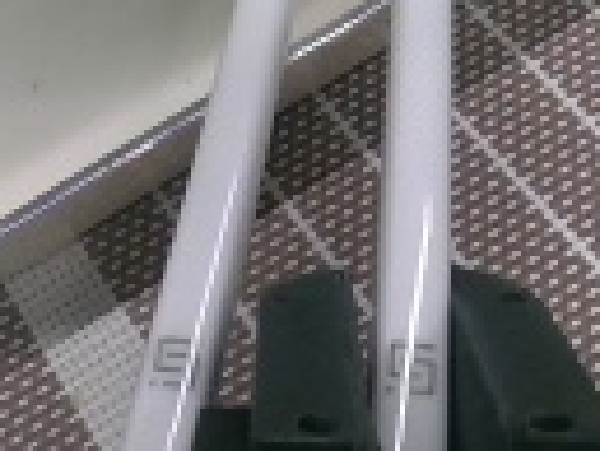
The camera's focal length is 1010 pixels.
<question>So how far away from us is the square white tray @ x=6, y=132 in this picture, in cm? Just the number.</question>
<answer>13.9</answer>
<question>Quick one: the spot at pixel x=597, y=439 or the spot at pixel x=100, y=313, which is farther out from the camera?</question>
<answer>spot at pixel x=100, y=313</answer>
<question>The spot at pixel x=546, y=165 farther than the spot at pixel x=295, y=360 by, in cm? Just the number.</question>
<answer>4.5</answer>
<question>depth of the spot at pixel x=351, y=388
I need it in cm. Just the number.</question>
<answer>8.2</answer>
